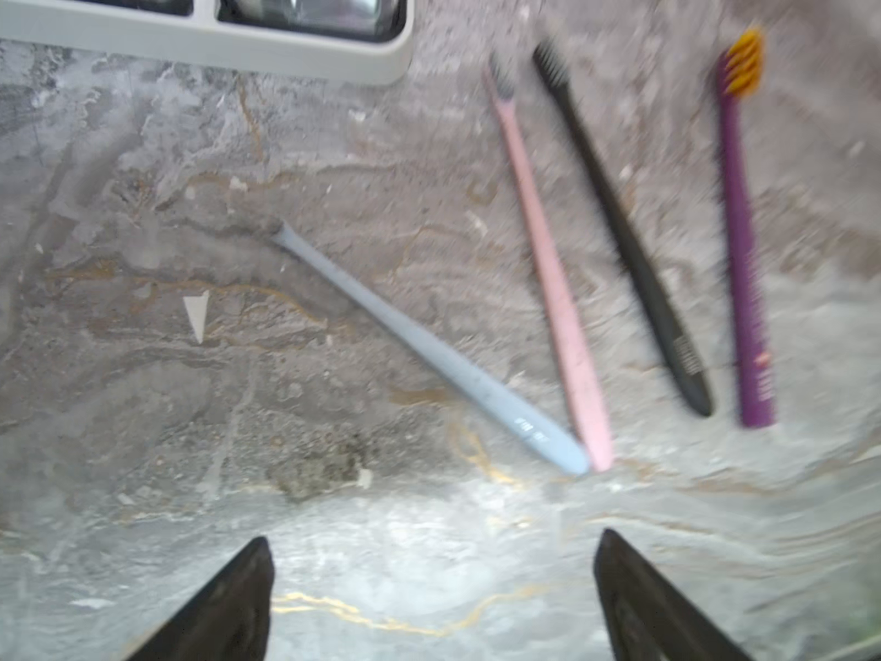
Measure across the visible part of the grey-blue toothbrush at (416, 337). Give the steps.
Physical size ≈ 17.0 cm
Edges: (273, 227), (588, 469)
Apparent size = √((588 − 273)² + (469 − 227)²) = 397 px
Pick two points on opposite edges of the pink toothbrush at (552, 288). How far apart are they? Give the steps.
Physical size ≈ 18.0 cm
Edges: (488, 66), (605, 470)
Apparent size = √((605 − 488)² + (470 − 66)²) = 421 px
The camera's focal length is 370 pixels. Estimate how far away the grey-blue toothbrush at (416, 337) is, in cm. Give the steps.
Distance = focal length × physical size / apparent size = 370 × 17.0 / 397 = 15.8 cm
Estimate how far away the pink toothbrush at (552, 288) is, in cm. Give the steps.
Distance = focal length × physical size / apparent size = 370 × 18.0 / 421 = 15.8 cm
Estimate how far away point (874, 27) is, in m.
0.203
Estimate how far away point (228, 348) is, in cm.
15.0
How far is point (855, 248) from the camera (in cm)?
19.8
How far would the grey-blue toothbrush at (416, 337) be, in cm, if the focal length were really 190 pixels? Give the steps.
Distance = focal length × physical size / apparent size = 190 × 17.0 / 397 = 8.1 cm
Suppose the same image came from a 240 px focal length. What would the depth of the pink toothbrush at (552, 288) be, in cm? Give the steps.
Distance = focal length × physical size / apparent size = 240 × 18.0 / 421 = 10.3 cm
